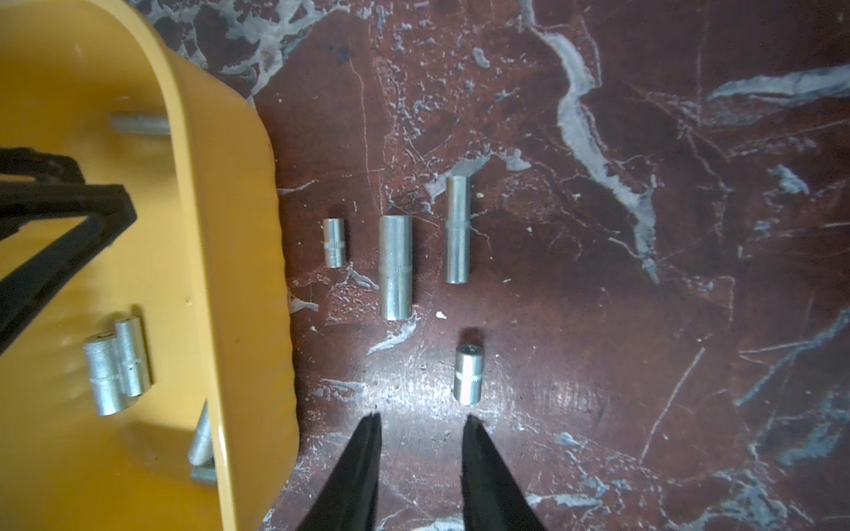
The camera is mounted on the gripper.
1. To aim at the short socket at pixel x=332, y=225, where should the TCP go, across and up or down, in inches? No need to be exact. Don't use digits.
Two inches left / one inch up
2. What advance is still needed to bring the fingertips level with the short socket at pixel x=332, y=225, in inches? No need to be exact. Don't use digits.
Three inches
